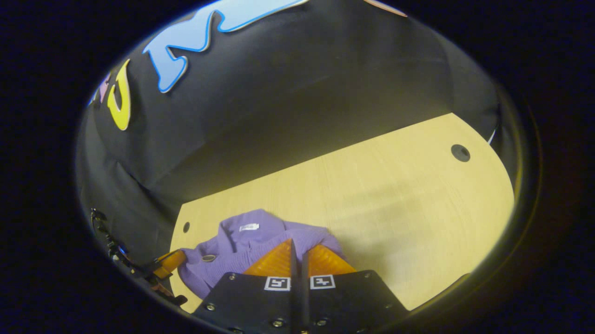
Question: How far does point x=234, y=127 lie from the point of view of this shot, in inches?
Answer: 11.2in

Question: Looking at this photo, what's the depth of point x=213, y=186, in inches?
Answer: 17.7in

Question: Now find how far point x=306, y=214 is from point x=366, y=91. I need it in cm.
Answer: 30.3cm

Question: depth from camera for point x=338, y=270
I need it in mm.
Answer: 77mm

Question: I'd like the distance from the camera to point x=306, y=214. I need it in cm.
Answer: 27.9cm

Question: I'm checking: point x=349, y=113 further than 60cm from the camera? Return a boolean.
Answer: False

